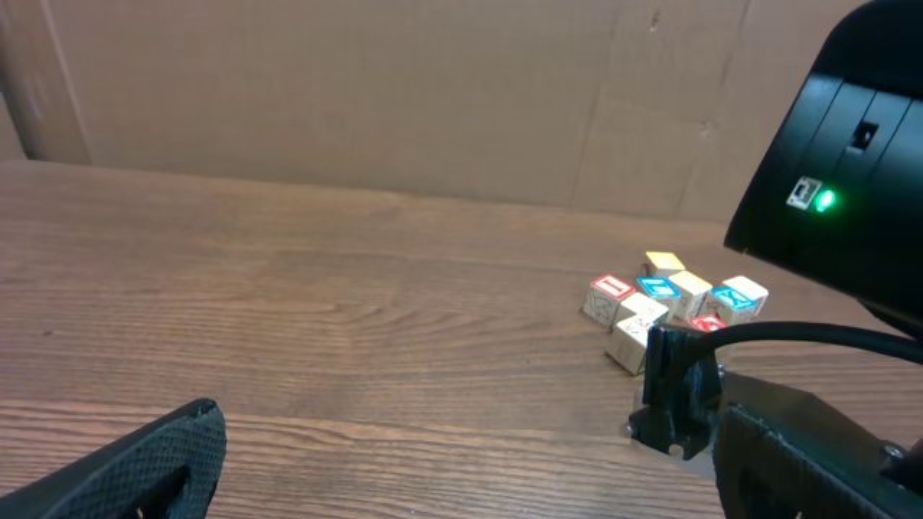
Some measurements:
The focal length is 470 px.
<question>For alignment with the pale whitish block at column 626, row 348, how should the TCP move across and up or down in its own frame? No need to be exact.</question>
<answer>5in to the right; 6in down</answer>
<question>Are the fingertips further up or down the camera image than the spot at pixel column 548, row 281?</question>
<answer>Down</answer>
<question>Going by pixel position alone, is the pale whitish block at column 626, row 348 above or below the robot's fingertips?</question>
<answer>Above</answer>
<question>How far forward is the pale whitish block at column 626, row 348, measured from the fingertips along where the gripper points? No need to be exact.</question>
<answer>About 9in</answer>
